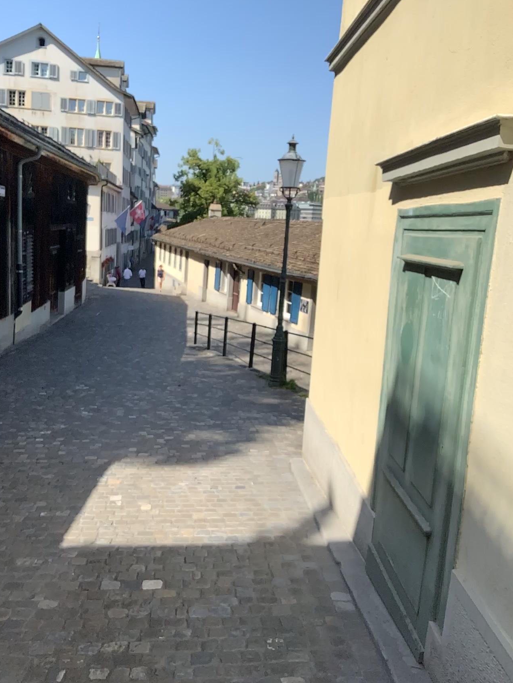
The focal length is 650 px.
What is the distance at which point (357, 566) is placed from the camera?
12.0 ft

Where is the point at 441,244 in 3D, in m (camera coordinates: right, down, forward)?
(0.76, -0.40, 2.67)

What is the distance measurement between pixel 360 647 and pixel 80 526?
2071 mm

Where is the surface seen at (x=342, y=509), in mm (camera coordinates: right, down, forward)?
(562, 1100, 4251)

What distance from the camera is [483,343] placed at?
222 cm

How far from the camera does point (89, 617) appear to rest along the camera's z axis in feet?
9.80

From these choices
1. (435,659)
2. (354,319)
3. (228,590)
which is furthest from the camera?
(354,319)

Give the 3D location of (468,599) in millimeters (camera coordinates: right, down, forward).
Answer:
(727, 885, 2229)

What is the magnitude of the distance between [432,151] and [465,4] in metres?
0.57

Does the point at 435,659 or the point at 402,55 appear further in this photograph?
the point at 402,55

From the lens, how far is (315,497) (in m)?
4.82

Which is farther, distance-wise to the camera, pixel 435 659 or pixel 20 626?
pixel 20 626

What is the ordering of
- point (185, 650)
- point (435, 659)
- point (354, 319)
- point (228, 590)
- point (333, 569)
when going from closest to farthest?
1. point (435, 659)
2. point (185, 650)
3. point (228, 590)
4. point (333, 569)
5. point (354, 319)

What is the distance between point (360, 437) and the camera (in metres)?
4.04

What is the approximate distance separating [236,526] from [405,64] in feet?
9.75

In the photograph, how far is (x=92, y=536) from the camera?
403cm

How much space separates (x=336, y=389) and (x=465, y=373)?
7.72ft

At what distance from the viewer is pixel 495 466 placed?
210cm

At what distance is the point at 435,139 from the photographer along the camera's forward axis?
271 centimetres

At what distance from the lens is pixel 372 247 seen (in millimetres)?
3973

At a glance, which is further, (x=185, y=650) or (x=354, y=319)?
(x=354, y=319)

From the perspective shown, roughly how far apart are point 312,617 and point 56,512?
2.07 meters

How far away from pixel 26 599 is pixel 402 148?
9.56 ft
